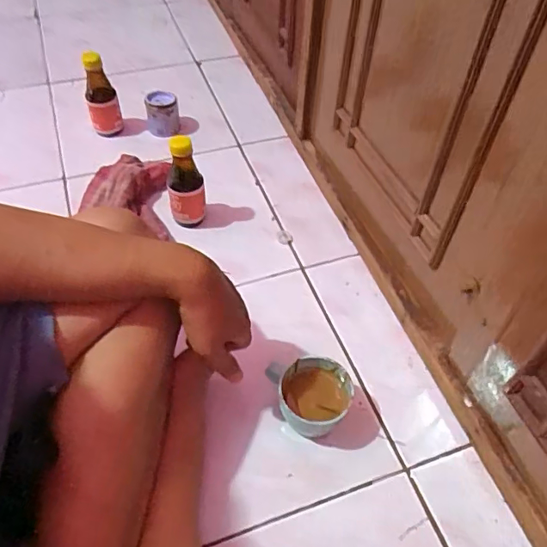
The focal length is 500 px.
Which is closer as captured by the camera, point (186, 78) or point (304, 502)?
point (304, 502)

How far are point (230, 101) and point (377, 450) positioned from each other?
32.19 inches

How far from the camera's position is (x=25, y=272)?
0.416 meters

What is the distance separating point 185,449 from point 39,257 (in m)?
0.225

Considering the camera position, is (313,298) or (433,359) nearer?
(433,359)

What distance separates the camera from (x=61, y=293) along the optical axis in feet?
1.426

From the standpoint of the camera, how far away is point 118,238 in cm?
44.6

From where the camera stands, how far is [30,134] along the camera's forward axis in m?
1.061

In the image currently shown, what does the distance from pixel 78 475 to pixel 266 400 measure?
0.228m

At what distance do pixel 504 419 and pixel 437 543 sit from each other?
0.473ft

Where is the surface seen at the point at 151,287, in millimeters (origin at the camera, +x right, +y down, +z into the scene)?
(-109, 13, 450)

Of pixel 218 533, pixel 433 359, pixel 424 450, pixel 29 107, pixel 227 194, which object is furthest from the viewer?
pixel 29 107

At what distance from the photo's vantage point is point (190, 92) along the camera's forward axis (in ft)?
3.584

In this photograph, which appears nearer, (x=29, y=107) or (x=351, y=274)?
(x=351, y=274)

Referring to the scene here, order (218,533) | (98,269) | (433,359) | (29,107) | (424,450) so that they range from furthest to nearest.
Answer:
(29,107) > (433,359) > (424,450) > (218,533) > (98,269)

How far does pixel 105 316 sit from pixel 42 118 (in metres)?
0.813

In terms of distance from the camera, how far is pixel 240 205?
0.826m

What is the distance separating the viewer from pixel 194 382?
0.525 m

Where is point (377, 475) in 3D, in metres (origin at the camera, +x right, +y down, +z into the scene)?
(0.114, 0.220, 0.549)

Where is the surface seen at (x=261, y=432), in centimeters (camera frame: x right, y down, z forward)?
(-1.4, 17.9, 56.8)

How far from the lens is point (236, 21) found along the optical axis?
1250mm

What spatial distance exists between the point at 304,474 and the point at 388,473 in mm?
93

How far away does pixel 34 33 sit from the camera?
1.377 meters
